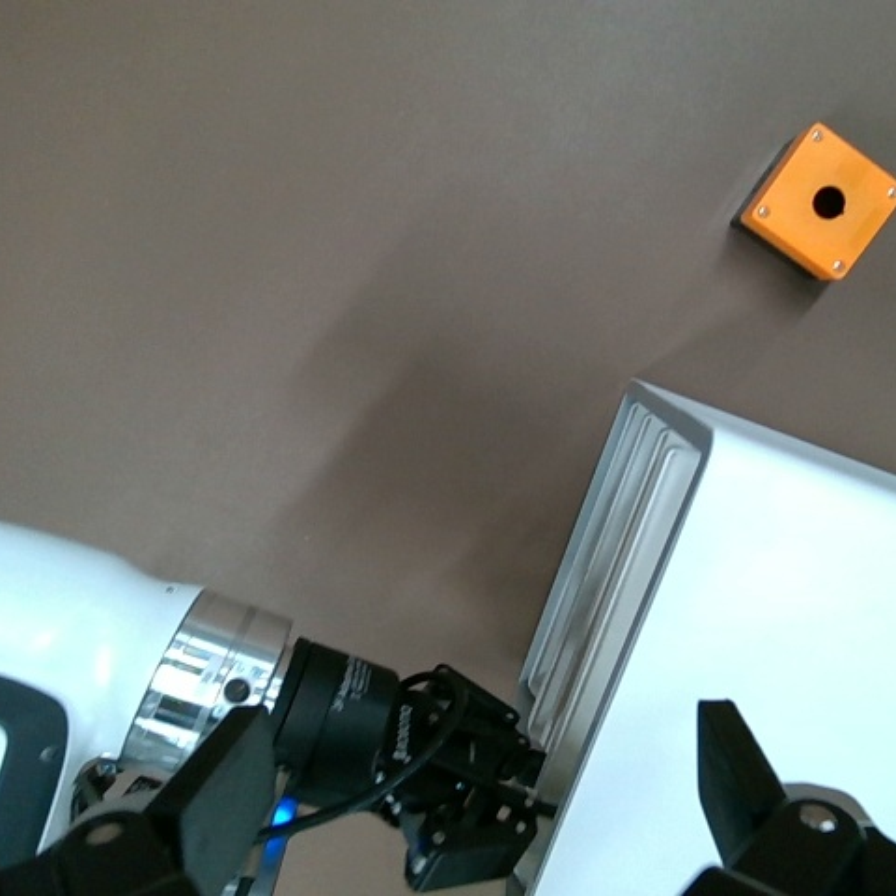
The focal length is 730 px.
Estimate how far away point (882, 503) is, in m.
0.295
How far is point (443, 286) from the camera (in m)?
0.560
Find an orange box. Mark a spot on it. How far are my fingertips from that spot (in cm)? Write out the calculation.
Where the fingertips would meet: pixel (485, 713), depth ≈ 16.4 cm
Orange box: pixel (824, 200), depth ≈ 48.4 cm
Forward = object depth - fingertip depth = 48.4 - 16.4 = 32.0 cm
Right of the fingertips ≈ 20.7 cm
Down from the fingertips ≈ -22.9 cm
Total distance = √(forward² + right² + down²) = √(32.0² + 20.7² + (-22.9)²) = 44.5 cm
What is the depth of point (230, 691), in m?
0.314
